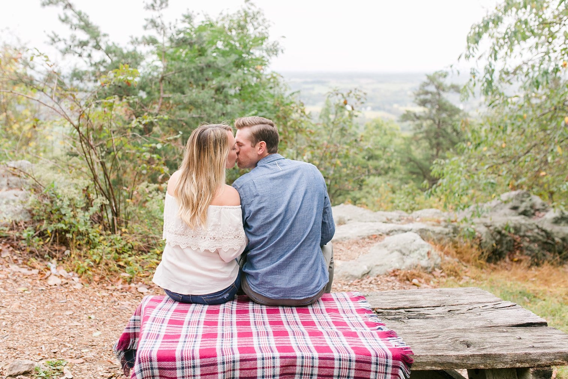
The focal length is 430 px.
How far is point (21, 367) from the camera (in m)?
2.531
